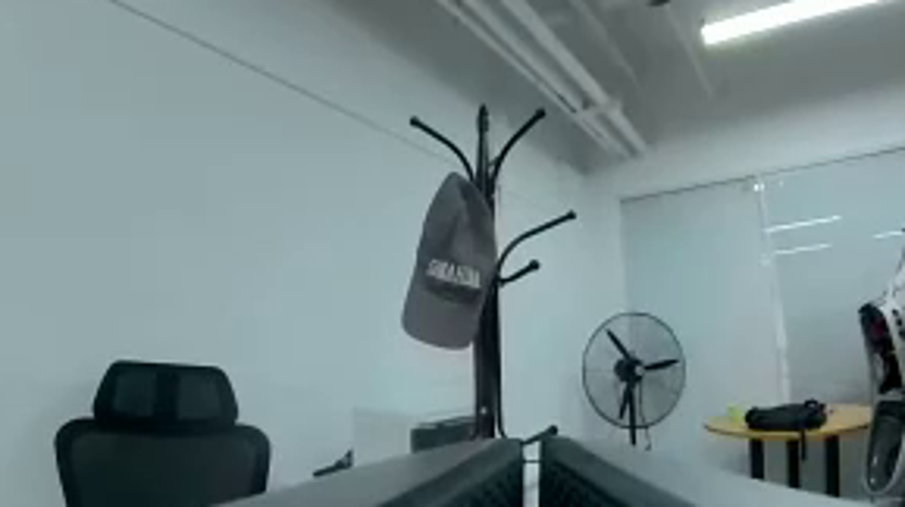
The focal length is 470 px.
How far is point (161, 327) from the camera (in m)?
1.151
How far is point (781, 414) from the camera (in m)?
2.270
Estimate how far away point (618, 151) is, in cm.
396.6
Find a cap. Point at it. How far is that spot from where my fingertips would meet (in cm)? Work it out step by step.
Where the fingertips would meet: at (559, 426), depth ≈ 11.0 cm
Cap: at (458, 236), depth ≈ 77.6 cm
Forward = object depth − fingertip depth = 77.6 − 11.0 = 66.6 cm
Right of the fingertips ≈ -12.0 cm
Down from the fingertips ≈ -0.7 cm
Straight-line distance = √(forward² + right² + down²) = √(66.6² + (-12.0)² + (-0.7)²) = 67.7 cm
